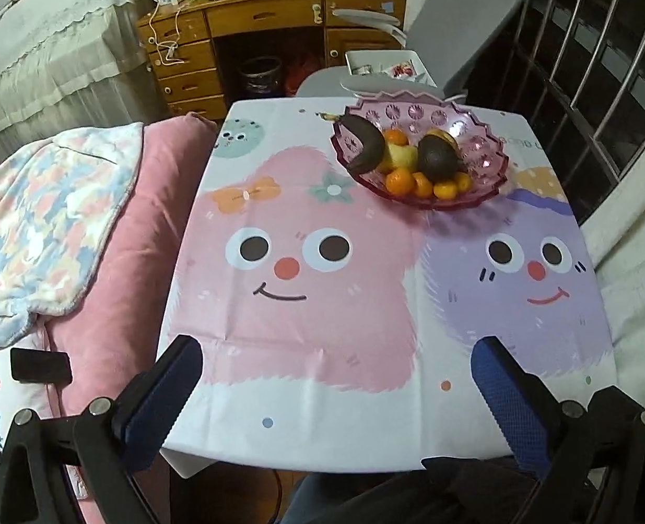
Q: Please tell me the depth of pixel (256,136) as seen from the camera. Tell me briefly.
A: Maybe 56.2 centimeters.
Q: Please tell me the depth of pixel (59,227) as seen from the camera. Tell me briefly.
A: Maybe 64.3 centimeters.
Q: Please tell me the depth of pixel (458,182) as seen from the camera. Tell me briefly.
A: Maybe 42.3 centimeters.
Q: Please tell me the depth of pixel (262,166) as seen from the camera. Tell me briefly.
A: Maybe 52.2 centimeters.
